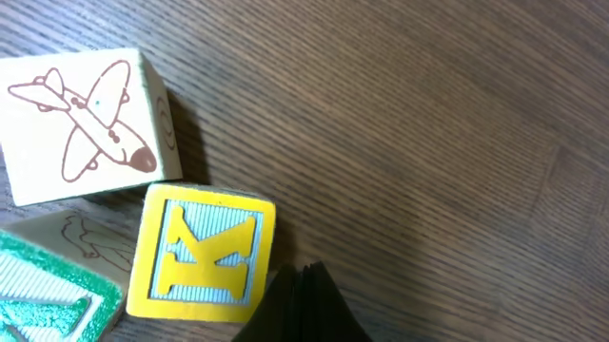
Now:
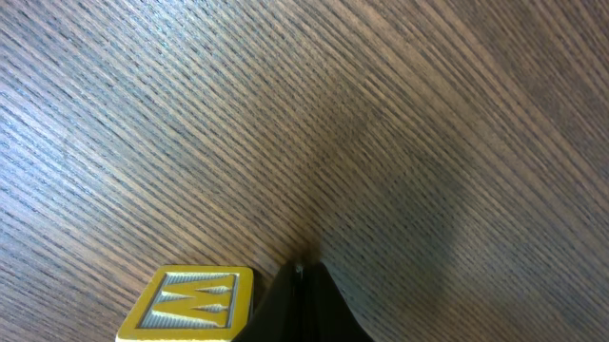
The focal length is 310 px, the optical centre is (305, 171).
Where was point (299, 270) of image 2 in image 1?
on the gripper
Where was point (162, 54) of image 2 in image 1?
out of view
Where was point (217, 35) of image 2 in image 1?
out of view
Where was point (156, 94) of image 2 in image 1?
out of view
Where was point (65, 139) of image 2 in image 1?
out of view
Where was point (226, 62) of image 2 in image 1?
out of view
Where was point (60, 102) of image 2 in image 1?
out of view
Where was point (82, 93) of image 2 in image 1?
out of view
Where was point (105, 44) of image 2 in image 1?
out of view
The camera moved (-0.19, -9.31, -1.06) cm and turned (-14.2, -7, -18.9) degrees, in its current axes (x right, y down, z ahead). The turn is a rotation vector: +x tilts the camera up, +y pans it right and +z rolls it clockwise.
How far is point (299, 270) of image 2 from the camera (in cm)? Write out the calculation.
Same point in image 1: it moves with the camera, so can't triangulate
Depth ≈ 10.0 cm
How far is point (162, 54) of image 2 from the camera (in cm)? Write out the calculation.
Same point in image 1: out of view, so can't triangulate
Depth ≈ 8.1 cm
